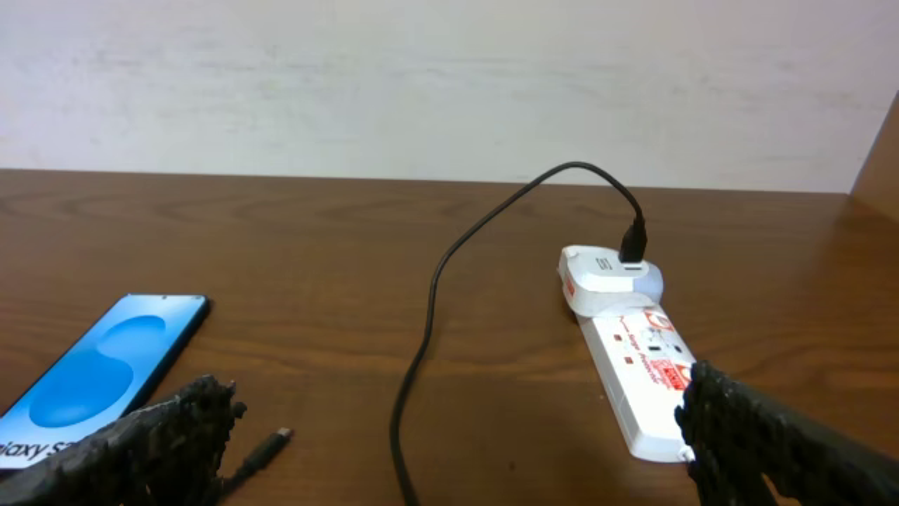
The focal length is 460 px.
**Question:** The phone is on the left or the right of the end effector?
[a] right
[b] left
**Answer:** [b]

**Question:** Compute the depth of the phone in camera coordinates.
[a] 12.2 cm
[b] 7.8 cm
[c] 29.8 cm
[d] 19.1 cm
**Answer:** [c]

